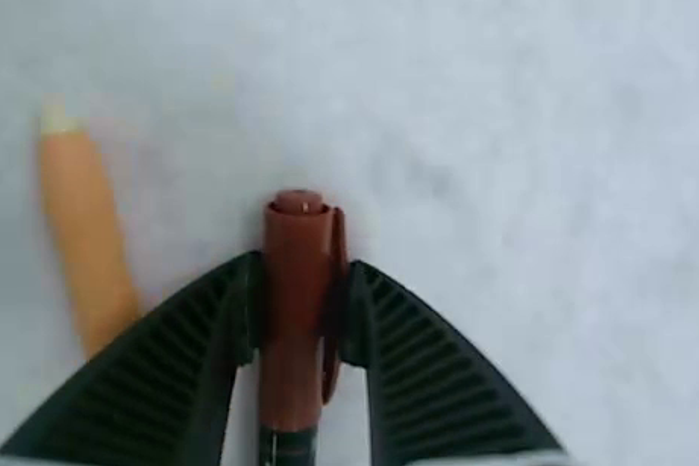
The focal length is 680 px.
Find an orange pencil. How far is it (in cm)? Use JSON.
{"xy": [76, 192], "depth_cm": 13.2}
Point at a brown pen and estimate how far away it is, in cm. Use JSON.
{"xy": [302, 226], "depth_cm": 12.3}
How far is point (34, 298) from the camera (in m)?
0.14
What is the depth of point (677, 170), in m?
0.14
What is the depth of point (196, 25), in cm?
13.1
